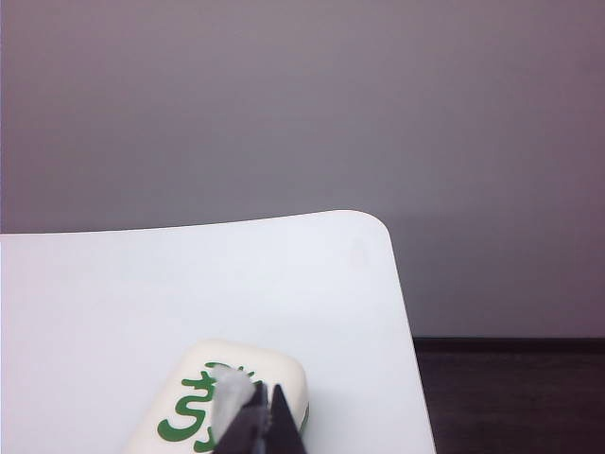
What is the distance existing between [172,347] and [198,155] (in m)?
0.514

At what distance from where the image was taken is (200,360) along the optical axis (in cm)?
27.2

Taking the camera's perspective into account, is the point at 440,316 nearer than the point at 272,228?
No

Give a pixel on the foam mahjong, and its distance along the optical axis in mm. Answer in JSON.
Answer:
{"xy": [194, 408], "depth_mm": 244}

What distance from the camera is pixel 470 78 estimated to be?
0.708 m

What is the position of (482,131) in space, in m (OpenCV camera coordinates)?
(0.312, -0.167, 0.770)

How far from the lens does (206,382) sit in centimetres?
25.6

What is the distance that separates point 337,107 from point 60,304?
52.0 centimetres

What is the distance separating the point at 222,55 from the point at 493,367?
3.523 ft

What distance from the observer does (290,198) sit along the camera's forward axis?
2.844 ft

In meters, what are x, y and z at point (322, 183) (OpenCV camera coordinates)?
(0.029, -0.082, 0.844)

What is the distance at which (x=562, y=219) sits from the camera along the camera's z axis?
2.956ft

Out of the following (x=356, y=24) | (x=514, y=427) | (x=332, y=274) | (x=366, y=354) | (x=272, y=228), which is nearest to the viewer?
(x=366, y=354)

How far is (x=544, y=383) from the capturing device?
45.80 inches

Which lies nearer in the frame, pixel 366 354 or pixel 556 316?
pixel 366 354

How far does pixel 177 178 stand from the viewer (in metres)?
0.841

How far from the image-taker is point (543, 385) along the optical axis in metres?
1.159

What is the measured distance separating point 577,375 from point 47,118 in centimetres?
140.0
